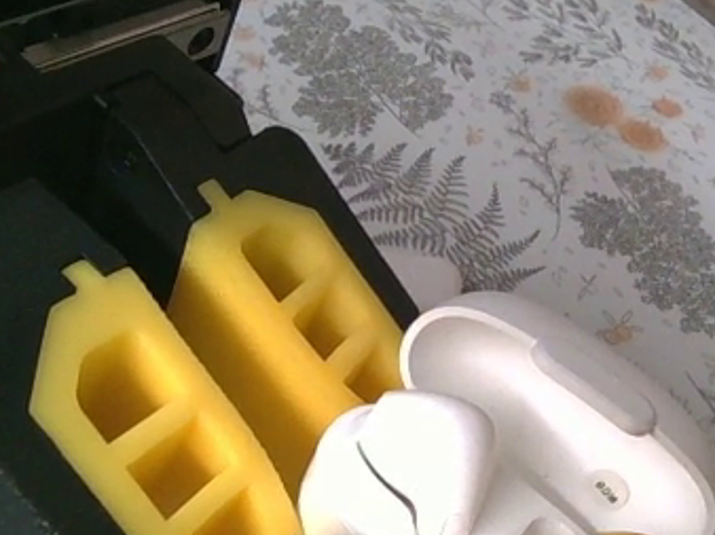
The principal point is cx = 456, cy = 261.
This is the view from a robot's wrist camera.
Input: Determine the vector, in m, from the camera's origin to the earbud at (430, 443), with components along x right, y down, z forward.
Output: (-0.003, 0.020, 0.093)
